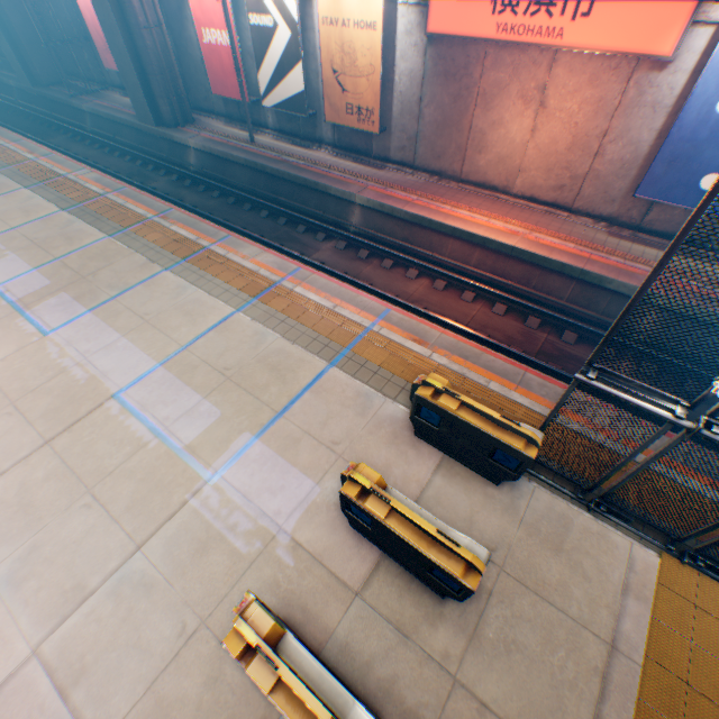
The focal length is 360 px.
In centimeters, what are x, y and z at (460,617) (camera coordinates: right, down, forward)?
(137, 351, 489)

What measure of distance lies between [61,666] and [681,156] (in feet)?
51.5

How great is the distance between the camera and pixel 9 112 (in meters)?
24.4

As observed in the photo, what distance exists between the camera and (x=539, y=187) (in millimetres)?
12055

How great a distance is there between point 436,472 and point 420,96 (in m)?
12.8

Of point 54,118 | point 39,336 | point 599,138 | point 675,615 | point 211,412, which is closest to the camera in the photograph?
point 675,615

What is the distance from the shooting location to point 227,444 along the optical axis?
6.61 meters

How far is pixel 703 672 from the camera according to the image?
177 inches

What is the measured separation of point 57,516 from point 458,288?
1107cm

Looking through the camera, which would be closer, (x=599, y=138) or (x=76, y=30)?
(x=599, y=138)

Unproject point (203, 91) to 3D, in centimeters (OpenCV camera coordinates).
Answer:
(-803, -1382, 1855)

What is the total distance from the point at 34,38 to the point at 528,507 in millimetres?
36009

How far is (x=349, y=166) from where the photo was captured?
49.2ft

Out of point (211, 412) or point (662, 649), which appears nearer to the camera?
point (662, 649)

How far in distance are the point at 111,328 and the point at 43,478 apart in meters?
3.74

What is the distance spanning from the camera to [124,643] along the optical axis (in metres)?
4.73

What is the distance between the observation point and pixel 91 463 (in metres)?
6.38

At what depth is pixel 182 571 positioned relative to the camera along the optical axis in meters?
5.27

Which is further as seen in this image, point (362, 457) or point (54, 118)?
point (54, 118)

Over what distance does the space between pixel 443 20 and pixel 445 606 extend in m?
14.8

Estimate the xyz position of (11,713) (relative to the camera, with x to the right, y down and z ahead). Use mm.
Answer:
(-4152, 4233, 4293)

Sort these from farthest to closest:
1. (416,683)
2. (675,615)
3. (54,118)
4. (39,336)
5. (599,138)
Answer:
(54,118), (599,138), (39,336), (675,615), (416,683)

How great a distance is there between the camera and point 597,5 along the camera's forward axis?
8.77 m
